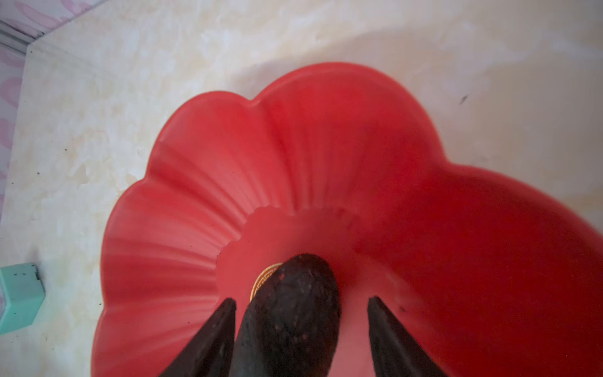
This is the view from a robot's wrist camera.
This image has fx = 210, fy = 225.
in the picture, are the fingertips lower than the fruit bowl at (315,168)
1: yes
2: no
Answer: 1
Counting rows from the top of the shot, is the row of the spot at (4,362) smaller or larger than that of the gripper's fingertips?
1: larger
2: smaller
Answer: 1
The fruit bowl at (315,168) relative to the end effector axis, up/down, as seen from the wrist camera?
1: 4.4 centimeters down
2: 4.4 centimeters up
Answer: 2
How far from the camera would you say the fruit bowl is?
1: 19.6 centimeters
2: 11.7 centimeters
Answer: 2
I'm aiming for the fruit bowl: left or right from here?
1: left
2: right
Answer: 2
